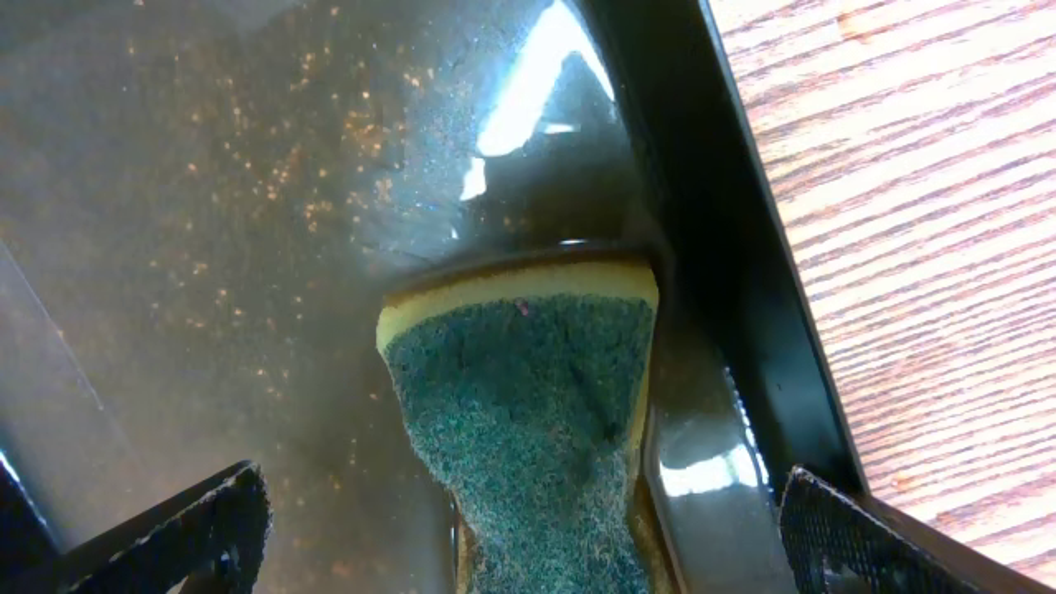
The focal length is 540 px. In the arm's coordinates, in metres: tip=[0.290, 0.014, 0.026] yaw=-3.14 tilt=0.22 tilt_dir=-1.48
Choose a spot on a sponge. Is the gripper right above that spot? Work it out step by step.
Sponge: at (528, 396)
Going straight down, the gripper lands at: (522, 483)
Gap right in the picture: about 0.001 m
Gap up in the picture: about 0.016 m
Picture right, in the arm's axes = (cos(yaw), sin(yaw)) = (cos(-3.14), sin(-3.14)) = (-1.000, -0.002)
Picture up, in the arm's axes = (-sin(yaw), cos(yaw)) = (0.002, -1.000)
Move = gap right * picture right + gap up * picture up = 0.001 * (-1.000, -0.002) + 0.016 * (0.002, -1.000) = (-0.001, -0.016) m
Goal = tip + move = (0.290, 0.014) + (-0.001, -0.016) = (0.289, -0.002) m
Distance to move = sqrt((-0.001)^2 + (-0.016)^2) = 0.016 m
Lined up (within 0.02 m)? 0.016 < 0.02, so yes
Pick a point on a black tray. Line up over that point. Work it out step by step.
Black tray: at (710, 215)
Going straight down, the gripper lands at: (522, 483)
Gap right in the picture: about 0.040 m
Gap up in the picture: about 0.046 m
Picture right, in the arm's axes = (cos(yaw), sin(yaw)) = (cos(-3.14), sin(-3.14)) = (-1.000, -0.002)
Picture up, in the arm's axes = (-sin(yaw), cos(yaw)) = (0.002, -1.000)
Move = gap right * picture right + gap up * picture up = 0.040 * (-1.000, -0.002) + 0.046 * (0.002, -1.000) = (-0.040, -0.046) m
Goal = tip + move = (0.290, 0.014) + (-0.040, -0.046) = (0.250, -0.032) m
Distance to move = sqrt((-0.040)^2 + (-0.046)^2) = 0.061 m
Lined up before the move (within 0.02 m)? 0.061 >= 0.02, so no
